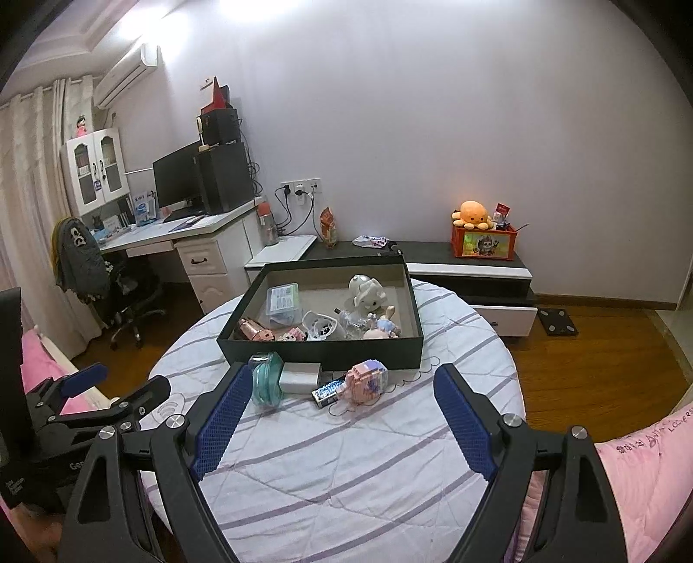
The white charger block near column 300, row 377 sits 13 inches from the camera.
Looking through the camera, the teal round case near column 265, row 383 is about 12 inches away.
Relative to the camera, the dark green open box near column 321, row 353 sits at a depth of 13 inches.
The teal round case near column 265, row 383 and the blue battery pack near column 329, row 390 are 3 inches apart.
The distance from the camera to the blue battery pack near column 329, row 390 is 12 inches.
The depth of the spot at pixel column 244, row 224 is 53 inches.
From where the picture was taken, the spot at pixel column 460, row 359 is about 13 inches away.
